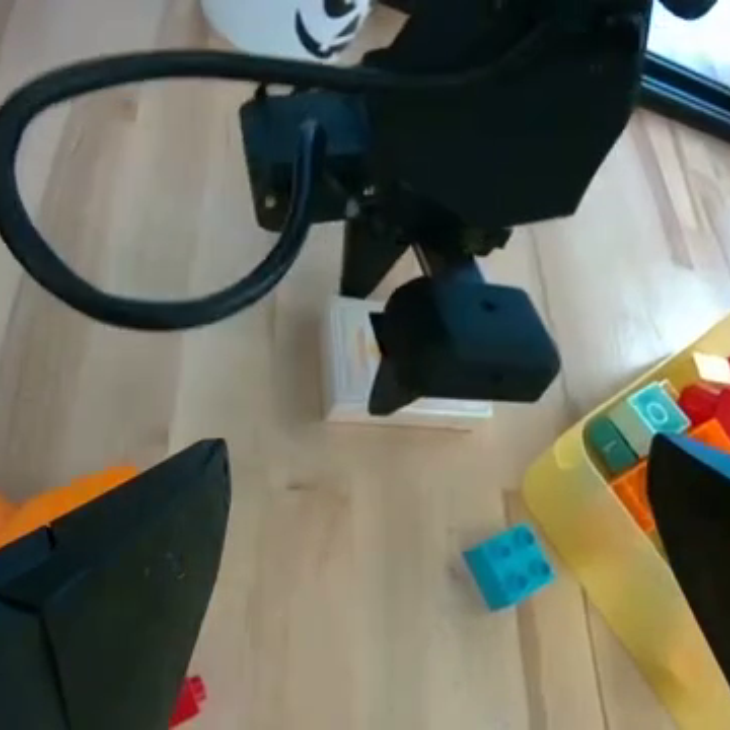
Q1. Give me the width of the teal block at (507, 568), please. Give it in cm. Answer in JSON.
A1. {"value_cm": 4.0}

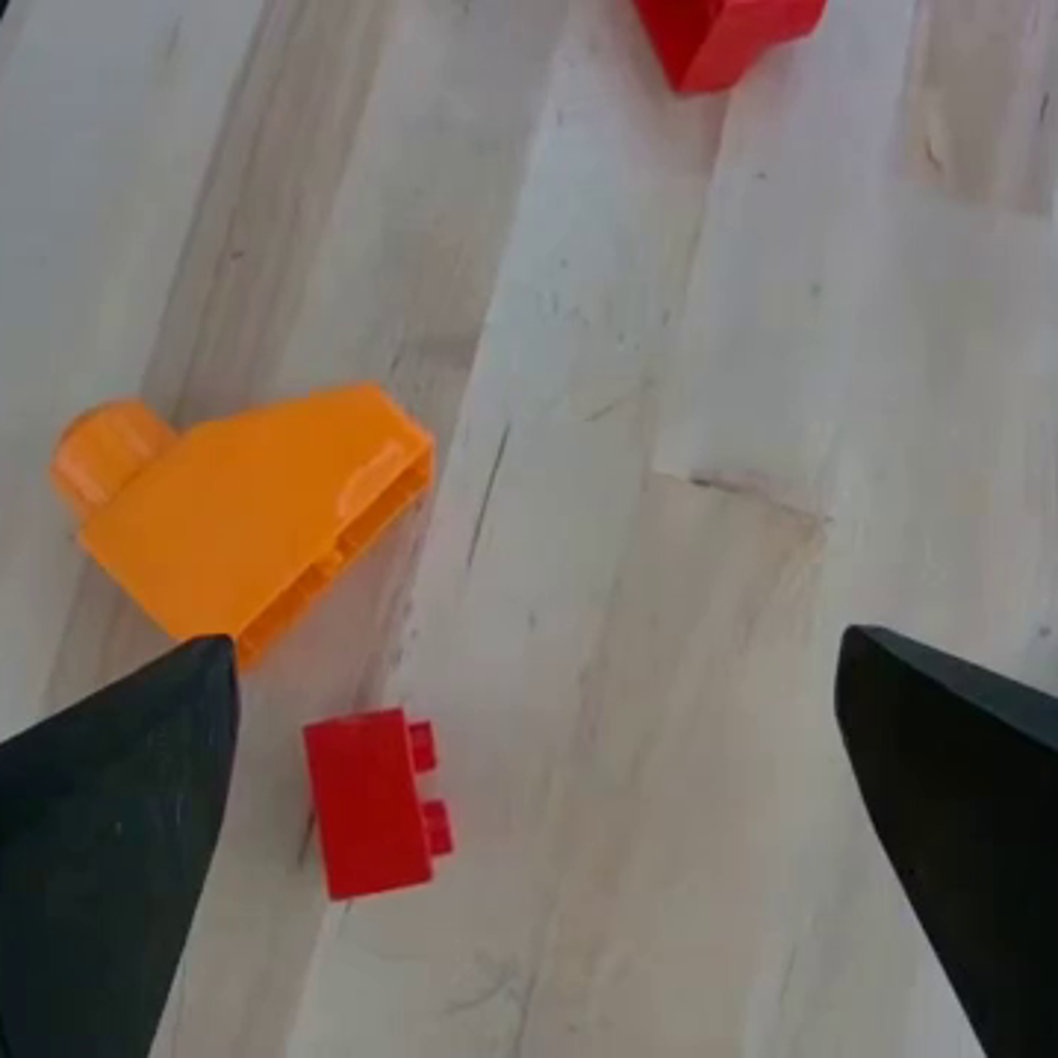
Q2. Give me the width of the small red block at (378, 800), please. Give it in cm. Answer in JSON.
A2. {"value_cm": 2.0}

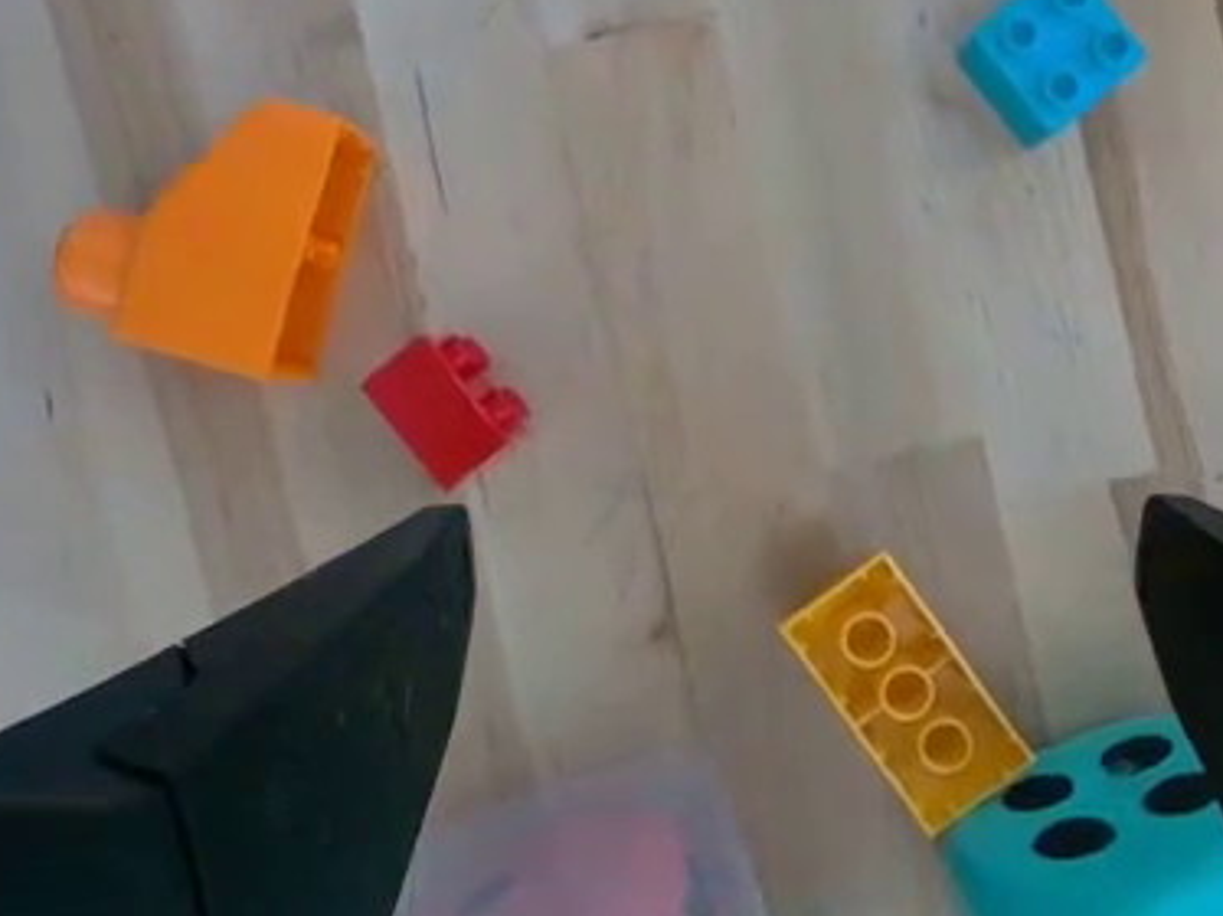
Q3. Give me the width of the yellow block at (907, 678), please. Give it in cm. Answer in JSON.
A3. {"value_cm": 3.4}

